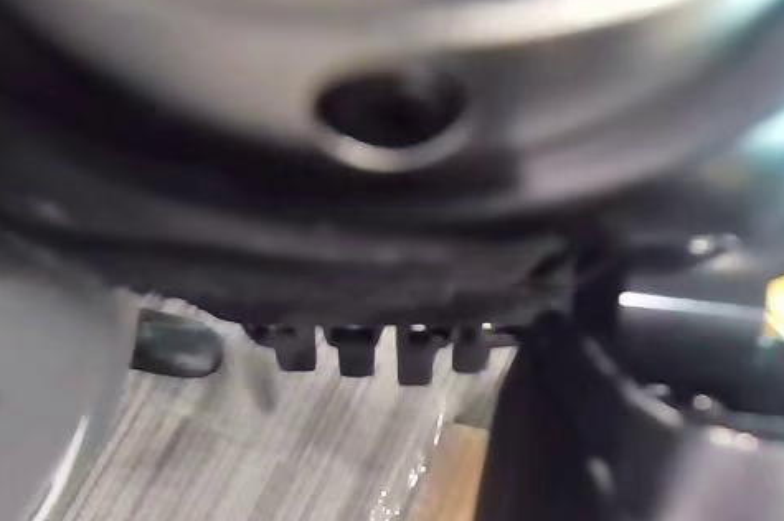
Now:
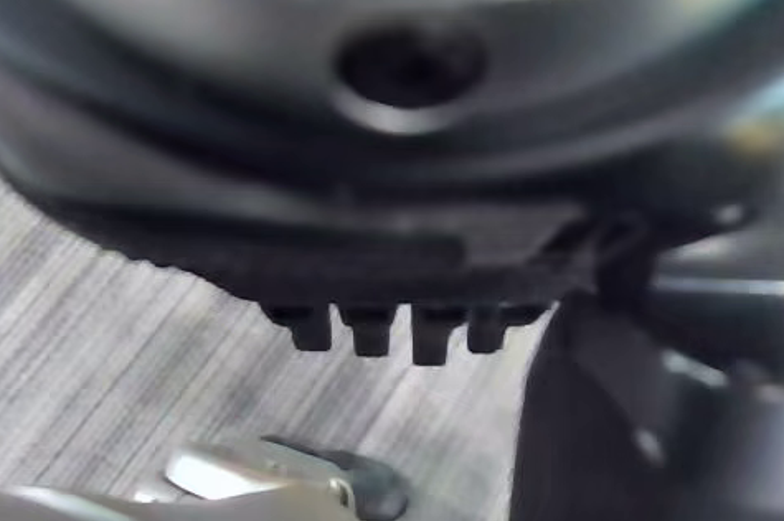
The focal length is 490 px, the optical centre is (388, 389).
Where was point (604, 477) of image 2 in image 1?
on the gripper
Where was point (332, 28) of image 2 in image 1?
moved
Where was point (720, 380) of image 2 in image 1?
on the gripper
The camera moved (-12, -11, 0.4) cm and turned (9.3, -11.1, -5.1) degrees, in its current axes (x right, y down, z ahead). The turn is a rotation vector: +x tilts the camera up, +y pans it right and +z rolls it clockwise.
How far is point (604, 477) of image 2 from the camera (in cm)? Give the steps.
In image 1: it moves with the camera, so can't triangulate
Depth ≈ 4.7 cm
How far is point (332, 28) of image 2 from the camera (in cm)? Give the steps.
In image 1: it moved, so can't triangulate
Depth ≈ 3.9 cm
